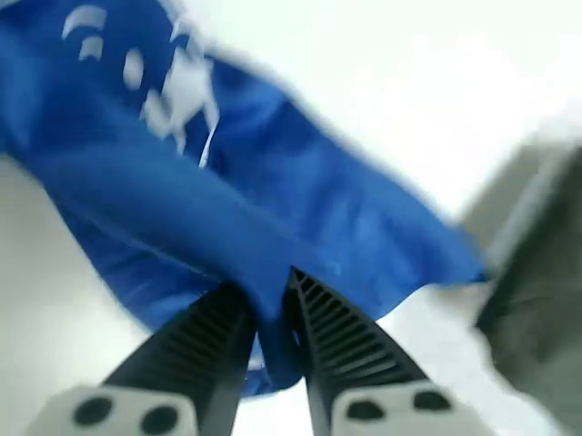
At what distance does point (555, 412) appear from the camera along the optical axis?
0.694 ft

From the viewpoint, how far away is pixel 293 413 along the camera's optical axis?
0.23 m

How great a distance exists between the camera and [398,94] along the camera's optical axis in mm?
253

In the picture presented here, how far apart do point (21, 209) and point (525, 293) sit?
0.26 metres

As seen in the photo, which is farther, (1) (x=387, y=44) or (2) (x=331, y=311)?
(1) (x=387, y=44)

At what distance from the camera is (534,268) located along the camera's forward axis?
0.707 feet

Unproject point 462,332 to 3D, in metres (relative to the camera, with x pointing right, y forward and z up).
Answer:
(0.102, 0.260, -0.073)

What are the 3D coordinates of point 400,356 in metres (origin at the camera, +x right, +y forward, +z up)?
(0.022, 0.091, -0.031)

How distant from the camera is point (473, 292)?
0.26 m

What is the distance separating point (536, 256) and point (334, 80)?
0.488ft

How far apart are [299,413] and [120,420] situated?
18.6 cm

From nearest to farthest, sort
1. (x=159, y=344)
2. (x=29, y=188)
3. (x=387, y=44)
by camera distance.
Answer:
(x=159, y=344) < (x=29, y=188) < (x=387, y=44)

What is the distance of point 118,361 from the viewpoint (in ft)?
0.70

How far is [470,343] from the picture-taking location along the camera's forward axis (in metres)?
0.26

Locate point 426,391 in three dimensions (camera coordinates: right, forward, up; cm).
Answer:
(2.3, 7.7, -3.3)

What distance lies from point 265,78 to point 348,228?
3.61 inches

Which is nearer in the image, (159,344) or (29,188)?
(159,344)

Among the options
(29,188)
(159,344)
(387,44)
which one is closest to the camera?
(159,344)

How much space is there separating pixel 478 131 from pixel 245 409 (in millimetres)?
221

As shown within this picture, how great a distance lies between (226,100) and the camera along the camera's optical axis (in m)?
0.21

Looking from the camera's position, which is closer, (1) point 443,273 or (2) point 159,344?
(2) point 159,344

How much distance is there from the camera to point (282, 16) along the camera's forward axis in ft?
0.78

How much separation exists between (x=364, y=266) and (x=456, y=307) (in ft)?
0.26
